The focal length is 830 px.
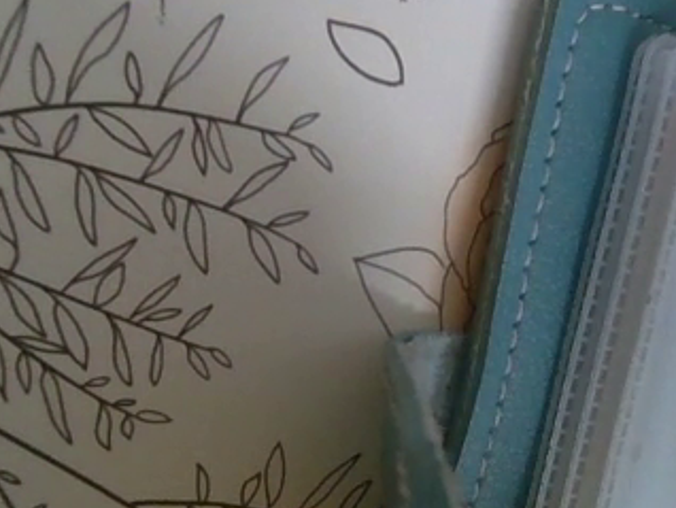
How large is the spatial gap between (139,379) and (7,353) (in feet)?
0.039

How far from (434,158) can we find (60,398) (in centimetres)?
4.3

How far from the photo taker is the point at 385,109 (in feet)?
0.274

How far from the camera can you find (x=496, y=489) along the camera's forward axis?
0.091 meters

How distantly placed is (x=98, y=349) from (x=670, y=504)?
0.061 m

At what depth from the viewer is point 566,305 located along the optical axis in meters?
0.089

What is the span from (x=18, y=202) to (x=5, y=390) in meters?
0.017

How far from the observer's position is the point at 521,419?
0.296ft

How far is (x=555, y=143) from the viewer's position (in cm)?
8.6

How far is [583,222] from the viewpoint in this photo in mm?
87

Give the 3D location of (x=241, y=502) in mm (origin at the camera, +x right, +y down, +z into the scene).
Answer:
(-10, 26, 86)

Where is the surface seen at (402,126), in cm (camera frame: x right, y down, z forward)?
(0.7, -1.3, 8.5)

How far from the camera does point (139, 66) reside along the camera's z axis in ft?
0.247

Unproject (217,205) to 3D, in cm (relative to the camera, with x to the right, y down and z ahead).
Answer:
(-1.1, -0.5, 8.0)

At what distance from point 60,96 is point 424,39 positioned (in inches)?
1.38

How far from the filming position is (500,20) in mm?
86

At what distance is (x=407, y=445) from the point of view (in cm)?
8.8
